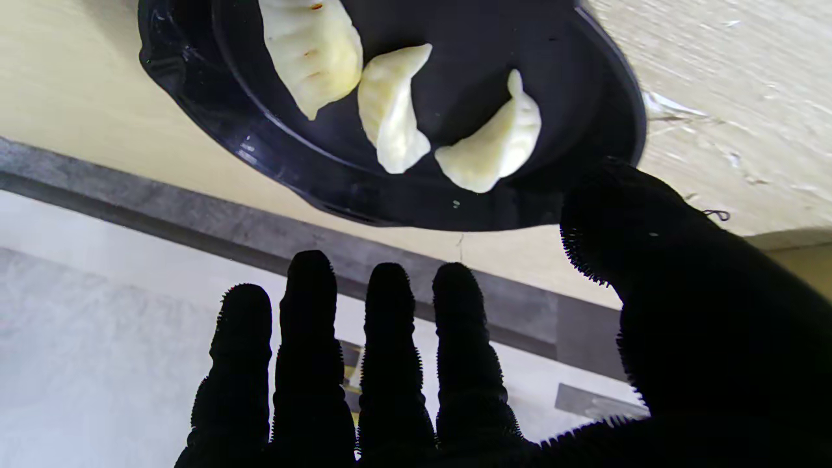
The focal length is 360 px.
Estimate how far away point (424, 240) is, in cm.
44.3
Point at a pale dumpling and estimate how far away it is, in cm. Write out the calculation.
Pixel: (400, 142)
Edge pixels: (392, 173), (395, 51)
Size in the image = sqrt((395 - 392)^2 + (173 - 51)^2) = 122 px
Actual size ≈ 5.9 cm
Distance from the camera = focal length * actual size / size in the image = 360 * 5.9 / 122 = 17.4 cm
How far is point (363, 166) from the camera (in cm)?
27.0
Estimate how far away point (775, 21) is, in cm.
11.0
